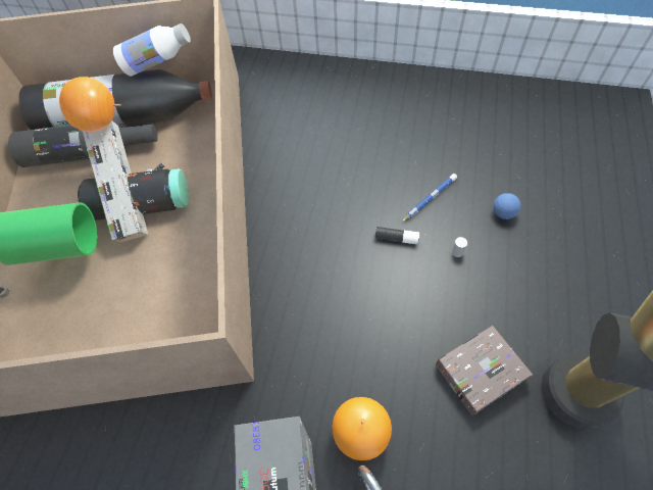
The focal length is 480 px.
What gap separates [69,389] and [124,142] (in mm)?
428

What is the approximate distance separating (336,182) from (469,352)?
1.139 ft

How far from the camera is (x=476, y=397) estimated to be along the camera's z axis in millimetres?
586

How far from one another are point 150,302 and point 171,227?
13.0 cm

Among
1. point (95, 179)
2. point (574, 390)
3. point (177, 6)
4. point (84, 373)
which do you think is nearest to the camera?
point (84, 373)

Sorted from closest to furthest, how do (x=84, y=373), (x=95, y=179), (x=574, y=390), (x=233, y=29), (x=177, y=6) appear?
(x=84, y=373)
(x=574, y=390)
(x=95, y=179)
(x=177, y=6)
(x=233, y=29)

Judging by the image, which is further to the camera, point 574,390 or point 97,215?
point 97,215

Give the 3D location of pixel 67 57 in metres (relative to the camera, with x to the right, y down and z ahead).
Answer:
(-0.459, -0.333, 0.850)

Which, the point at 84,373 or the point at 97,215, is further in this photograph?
the point at 97,215

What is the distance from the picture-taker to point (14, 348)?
2.193ft

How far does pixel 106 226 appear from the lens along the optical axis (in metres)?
0.768

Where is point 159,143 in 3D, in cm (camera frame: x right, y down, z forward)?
(-29.8, -18.1, 85.4)

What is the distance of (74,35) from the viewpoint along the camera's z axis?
32.13 inches

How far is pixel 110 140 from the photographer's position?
724 mm

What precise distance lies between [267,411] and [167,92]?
0.552m

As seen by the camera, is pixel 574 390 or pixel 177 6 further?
pixel 177 6

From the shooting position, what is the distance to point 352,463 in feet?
1.899

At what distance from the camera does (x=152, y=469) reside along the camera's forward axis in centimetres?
58.5

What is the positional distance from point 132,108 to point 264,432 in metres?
0.617

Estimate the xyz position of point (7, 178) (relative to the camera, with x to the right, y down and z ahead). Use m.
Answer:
(-0.537, -0.112, 0.806)

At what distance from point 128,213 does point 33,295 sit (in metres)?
0.184

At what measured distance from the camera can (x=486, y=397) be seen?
586 mm

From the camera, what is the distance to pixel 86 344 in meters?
0.667
